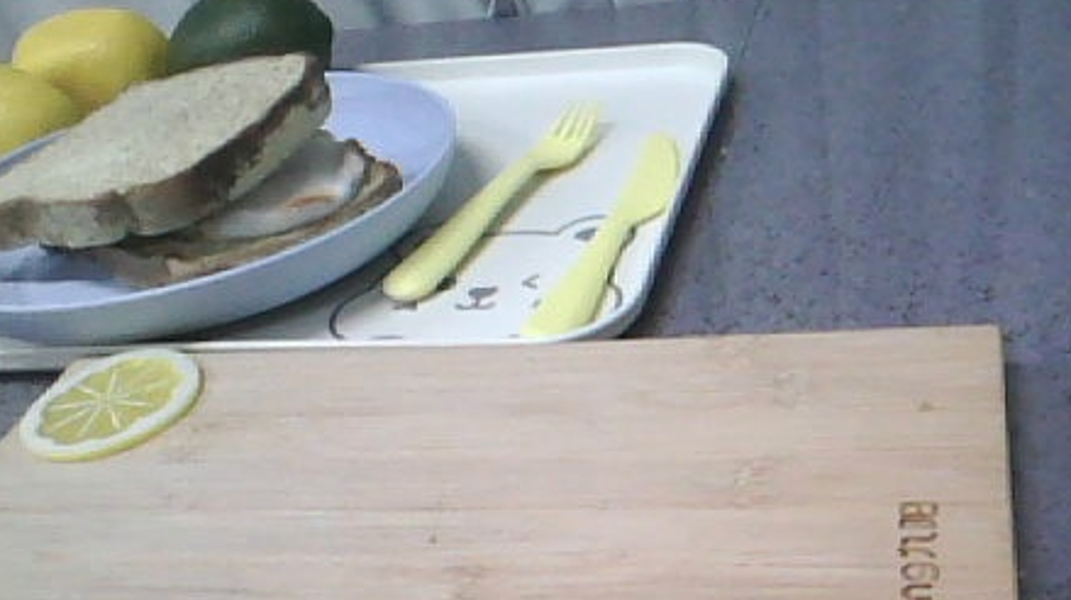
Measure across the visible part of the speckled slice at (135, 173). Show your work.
Physical span ~ 14.3 cm
Endpoints: (8, 250), (320, 63)
Span in pixels = sqrt((320 - 8)**2 + (250 - 63)**2) = 364 px
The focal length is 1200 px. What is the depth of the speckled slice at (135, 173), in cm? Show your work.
Distance from the camera = focal length * physical span / span in pixels = 1200 * 14.3 / 364 = 47.1 cm
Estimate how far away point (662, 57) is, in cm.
60.1
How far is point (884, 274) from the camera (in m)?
0.437
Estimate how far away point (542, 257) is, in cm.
47.5
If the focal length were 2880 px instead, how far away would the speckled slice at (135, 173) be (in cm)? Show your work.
Distance from the camera = focal length * physical span / span in pixels = 2880 * 14.3 / 364 = 113.1 cm
